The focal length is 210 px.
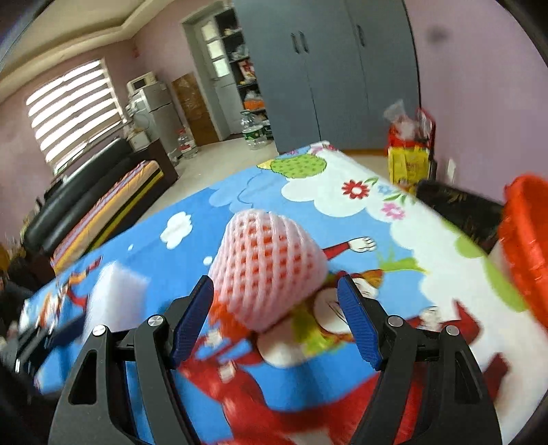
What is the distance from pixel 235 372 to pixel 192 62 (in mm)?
3343

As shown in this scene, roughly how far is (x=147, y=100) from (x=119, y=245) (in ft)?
10.104

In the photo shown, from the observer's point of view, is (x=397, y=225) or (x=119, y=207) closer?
(x=397, y=225)

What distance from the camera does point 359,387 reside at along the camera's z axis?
103 mm

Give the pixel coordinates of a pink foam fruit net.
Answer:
[267, 260]

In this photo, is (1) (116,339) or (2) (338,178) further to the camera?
(2) (338,178)

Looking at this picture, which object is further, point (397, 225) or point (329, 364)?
point (397, 225)

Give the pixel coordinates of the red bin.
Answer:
[527, 246]

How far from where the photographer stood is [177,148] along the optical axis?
2859 mm

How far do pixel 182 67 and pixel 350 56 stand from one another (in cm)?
251.7

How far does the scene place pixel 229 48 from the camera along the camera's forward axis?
169.3 centimetres

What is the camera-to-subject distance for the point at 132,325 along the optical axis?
0.438 feet

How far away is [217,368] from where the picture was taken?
0.138 metres

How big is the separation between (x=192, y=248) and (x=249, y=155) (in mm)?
2077

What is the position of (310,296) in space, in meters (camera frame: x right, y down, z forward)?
(0.029, 0.060, 0.170)

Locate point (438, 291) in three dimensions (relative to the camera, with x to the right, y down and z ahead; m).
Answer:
(0.137, 0.055, 0.131)

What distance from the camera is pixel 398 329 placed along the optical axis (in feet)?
0.212

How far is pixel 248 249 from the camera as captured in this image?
133 millimetres

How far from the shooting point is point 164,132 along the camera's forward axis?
8.671 feet
